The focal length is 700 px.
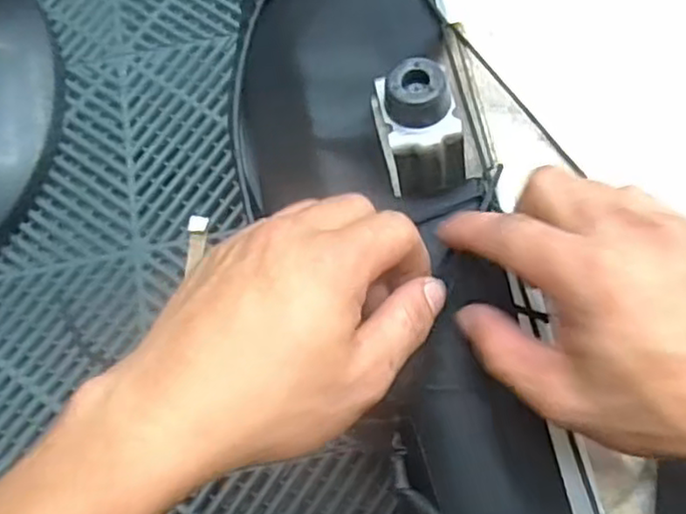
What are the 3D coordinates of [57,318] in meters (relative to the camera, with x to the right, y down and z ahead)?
(-0.242, 0.052, 0.628)

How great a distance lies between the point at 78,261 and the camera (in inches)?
25.14

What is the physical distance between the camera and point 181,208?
639 mm

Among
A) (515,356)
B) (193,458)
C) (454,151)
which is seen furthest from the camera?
(454,151)

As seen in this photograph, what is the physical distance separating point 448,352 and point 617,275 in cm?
10.1

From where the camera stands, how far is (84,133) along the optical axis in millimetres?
668

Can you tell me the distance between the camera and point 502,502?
0.305m

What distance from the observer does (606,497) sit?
33.8 cm

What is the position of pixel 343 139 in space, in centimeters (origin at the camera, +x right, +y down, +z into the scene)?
(0.1, -6.0, 35.3)

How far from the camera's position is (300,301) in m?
0.247

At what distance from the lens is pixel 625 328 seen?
23.5cm

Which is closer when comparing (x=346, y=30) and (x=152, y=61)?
(x=346, y=30)

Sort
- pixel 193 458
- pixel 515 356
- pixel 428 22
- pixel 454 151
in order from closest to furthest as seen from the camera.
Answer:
1. pixel 193 458
2. pixel 515 356
3. pixel 454 151
4. pixel 428 22

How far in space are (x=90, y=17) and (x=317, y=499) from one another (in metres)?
0.497

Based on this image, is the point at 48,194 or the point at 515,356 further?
the point at 48,194

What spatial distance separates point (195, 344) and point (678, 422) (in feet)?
0.559

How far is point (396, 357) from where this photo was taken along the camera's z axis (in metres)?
0.266

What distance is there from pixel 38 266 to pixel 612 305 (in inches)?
21.34

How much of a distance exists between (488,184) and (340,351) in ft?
0.449

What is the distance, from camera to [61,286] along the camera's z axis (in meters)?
0.633

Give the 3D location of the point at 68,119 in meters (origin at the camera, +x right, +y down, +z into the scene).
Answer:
(-0.253, -0.128, 0.674)

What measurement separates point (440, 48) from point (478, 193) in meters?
0.082

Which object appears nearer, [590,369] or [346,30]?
[590,369]
